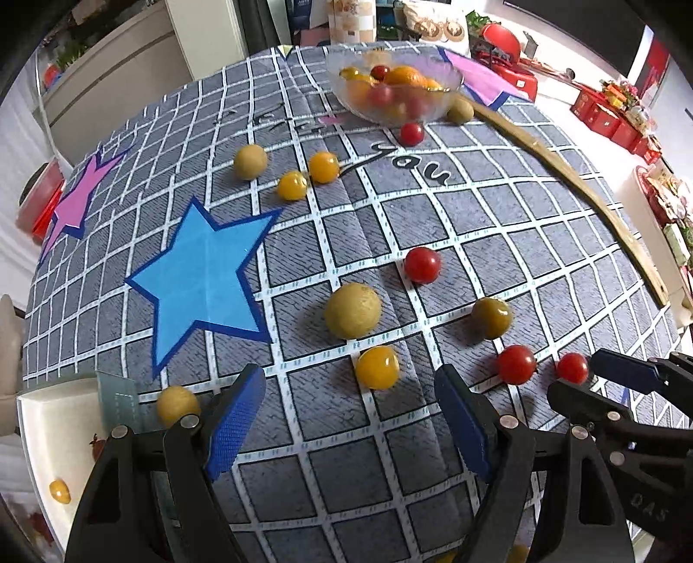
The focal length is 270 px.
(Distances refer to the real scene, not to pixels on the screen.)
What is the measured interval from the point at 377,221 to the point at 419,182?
0.160 ft

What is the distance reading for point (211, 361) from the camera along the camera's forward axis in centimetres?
13.2

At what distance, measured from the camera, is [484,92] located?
0.766ft

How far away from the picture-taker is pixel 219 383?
5.02 inches

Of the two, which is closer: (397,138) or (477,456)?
(477,456)

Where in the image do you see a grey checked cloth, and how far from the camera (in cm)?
[390,468], 11.0 cm

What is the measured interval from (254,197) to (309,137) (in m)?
0.07

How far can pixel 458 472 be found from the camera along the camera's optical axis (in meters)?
0.11

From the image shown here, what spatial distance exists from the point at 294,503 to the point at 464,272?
6.20 inches

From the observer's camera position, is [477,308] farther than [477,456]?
Yes

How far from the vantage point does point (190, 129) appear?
22.5cm

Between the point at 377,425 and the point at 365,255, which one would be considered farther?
the point at 365,255

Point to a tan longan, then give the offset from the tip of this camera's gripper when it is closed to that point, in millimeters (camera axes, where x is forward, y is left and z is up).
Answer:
[353,310], offset (-13, -2, 28)

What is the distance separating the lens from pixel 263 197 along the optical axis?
17.3 centimetres

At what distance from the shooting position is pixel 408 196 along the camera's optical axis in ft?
0.54

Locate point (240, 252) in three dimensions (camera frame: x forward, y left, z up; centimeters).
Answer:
(15.7, 6.8, 2.7)

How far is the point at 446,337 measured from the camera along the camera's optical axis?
13.2cm

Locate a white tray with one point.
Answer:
(48, 433)

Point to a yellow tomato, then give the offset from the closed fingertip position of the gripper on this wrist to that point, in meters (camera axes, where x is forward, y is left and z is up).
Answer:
(378, 367), offset (-0.017, -0.013, 0.003)

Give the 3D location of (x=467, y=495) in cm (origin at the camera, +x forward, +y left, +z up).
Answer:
(10.1, -6.2, -10.4)

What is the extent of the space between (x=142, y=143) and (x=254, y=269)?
0.29 meters
